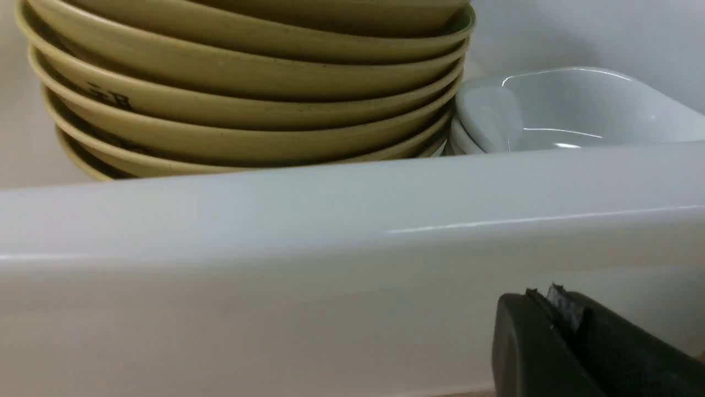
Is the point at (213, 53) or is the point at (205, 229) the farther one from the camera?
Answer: the point at (213, 53)
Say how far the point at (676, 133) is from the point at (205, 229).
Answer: Roughly 9.2 in in a straight line.
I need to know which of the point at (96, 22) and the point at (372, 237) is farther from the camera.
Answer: That would be the point at (96, 22).
